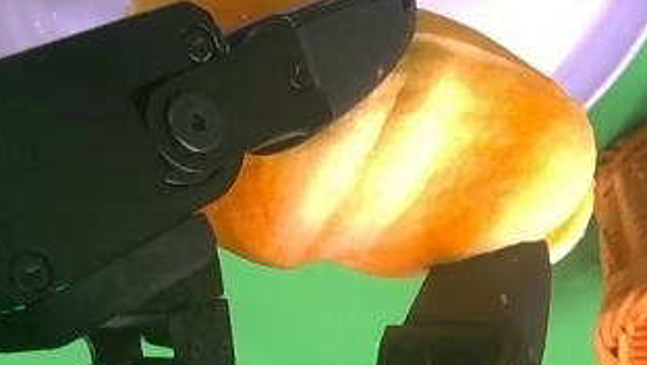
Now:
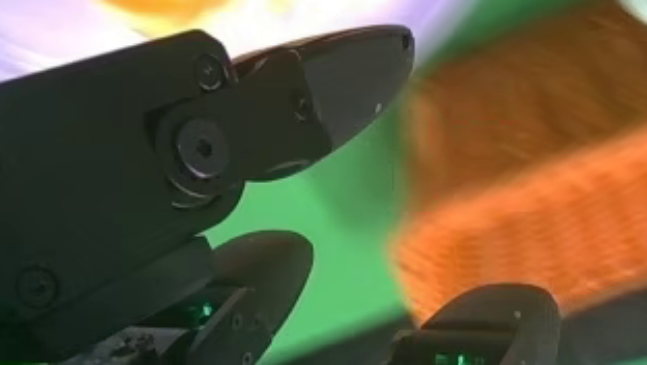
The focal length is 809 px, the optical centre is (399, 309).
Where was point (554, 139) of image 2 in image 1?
out of view
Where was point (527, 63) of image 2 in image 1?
out of view
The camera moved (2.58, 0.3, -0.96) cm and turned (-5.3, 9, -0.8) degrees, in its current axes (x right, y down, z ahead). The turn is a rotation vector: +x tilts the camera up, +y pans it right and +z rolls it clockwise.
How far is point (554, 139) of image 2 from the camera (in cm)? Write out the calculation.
Same point in image 1: out of view, so can't triangulate
Estimated depth ≈ 30.2 cm
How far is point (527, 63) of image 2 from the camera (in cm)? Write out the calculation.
Same point in image 1: out of view, so can't triangulate
Estimated depth ≈ 33.6 cm
